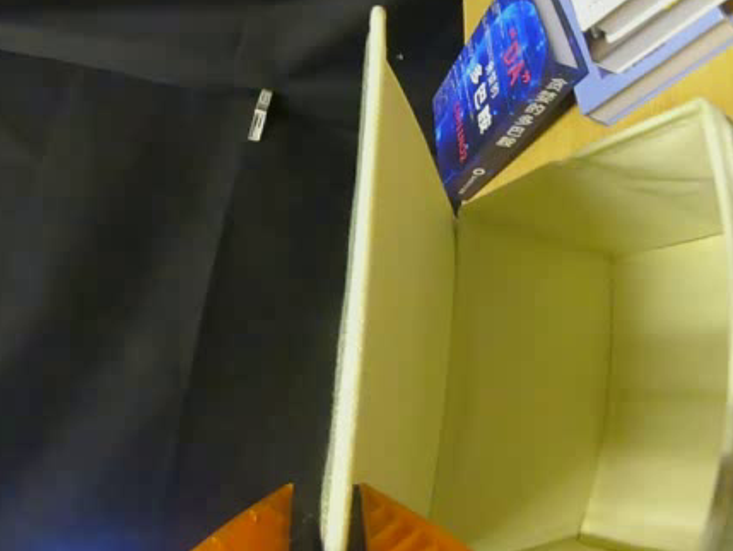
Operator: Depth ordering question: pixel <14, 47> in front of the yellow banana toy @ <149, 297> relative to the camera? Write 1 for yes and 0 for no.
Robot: I don't see the yellow banana toy anywhere in the frame.
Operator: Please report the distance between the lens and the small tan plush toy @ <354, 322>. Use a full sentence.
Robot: I can't answer that: there isn't a small tan plush toy in the photo.
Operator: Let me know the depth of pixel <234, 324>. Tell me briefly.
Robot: The camera's distance to pixel <234, 324> comes out to 39.1 inches.
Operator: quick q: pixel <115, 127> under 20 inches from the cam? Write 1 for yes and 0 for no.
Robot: 0
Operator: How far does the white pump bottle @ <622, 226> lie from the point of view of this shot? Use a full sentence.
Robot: I can't tell, because I don't see any white pump bottle.
